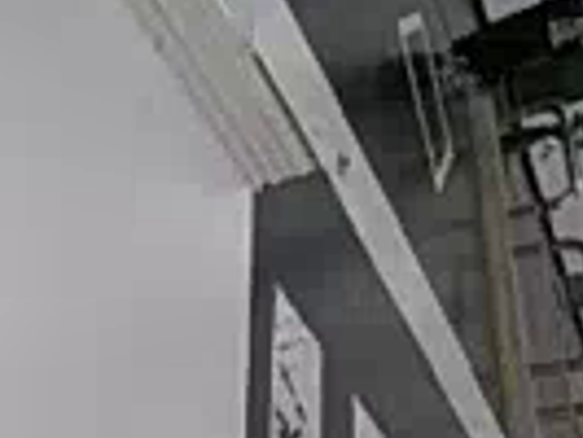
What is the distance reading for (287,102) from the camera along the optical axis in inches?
143.01

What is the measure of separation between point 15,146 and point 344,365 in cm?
316.6

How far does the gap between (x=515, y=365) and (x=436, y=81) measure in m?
2.131

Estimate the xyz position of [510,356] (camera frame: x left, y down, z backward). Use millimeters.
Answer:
(-1529, 1013, -7235)

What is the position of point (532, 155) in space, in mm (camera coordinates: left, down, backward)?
(-2054, -529, -9144)

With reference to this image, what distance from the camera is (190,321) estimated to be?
53.6cm

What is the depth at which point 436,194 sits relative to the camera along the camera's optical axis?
6.274 meters

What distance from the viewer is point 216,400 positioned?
544mm

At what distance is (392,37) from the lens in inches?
239.00

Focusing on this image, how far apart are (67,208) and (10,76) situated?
0.065m

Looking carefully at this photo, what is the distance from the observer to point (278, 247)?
3.140 m

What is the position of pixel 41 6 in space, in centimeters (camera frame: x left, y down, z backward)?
(12.3, -10.5, -46.6)

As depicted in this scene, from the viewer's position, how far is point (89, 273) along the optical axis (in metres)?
0.443

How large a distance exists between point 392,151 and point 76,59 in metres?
4.836

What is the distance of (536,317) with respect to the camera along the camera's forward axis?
8.443 metres

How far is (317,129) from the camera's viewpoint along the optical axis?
13.018 feet
